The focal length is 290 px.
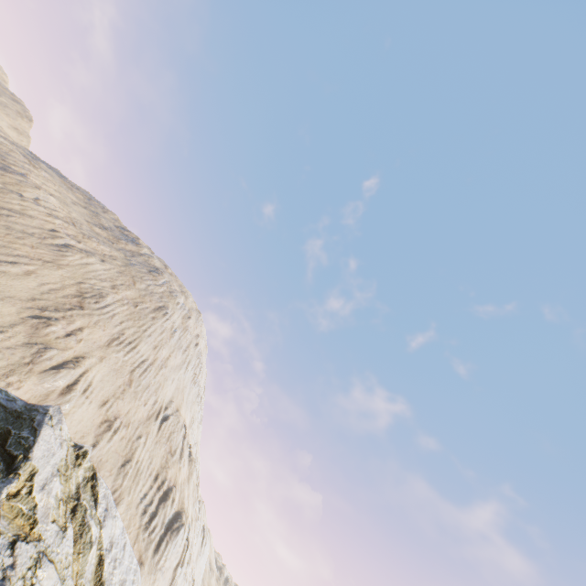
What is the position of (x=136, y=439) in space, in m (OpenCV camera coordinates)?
(-20.86, 19.52, 39.16)

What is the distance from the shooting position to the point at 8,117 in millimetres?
73875

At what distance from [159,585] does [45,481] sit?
30605mm

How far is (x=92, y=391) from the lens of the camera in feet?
113

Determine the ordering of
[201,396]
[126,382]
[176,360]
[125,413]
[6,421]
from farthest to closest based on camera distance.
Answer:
1. [201,396]
2. [176,360]
3. [126,382]
4. [125,413]
5. [6,421]

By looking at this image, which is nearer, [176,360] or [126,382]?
[126,382]

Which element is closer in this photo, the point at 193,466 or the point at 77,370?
the point at 77,370

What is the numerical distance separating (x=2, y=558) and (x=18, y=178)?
50.6 meters

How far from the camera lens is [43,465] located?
40.9ft

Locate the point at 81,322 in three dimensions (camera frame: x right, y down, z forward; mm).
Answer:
(-26993, 3790, 37312)

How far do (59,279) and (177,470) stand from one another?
106 feet

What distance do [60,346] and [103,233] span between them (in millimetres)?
37481

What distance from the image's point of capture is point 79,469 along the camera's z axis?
1467cm

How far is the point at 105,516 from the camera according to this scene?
14.5 m

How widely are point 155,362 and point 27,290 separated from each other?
910 inches

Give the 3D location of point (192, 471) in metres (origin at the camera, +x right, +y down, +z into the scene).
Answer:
(-17.38, 30.87, 50.78)

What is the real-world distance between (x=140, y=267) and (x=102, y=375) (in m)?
32.1

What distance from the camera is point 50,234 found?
4100 cm

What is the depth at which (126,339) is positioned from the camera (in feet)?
149

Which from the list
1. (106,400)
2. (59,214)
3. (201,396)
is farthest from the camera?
(201,396)

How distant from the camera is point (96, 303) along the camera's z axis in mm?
41938

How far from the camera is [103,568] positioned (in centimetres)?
1325

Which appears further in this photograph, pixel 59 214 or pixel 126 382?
pixel 59 214
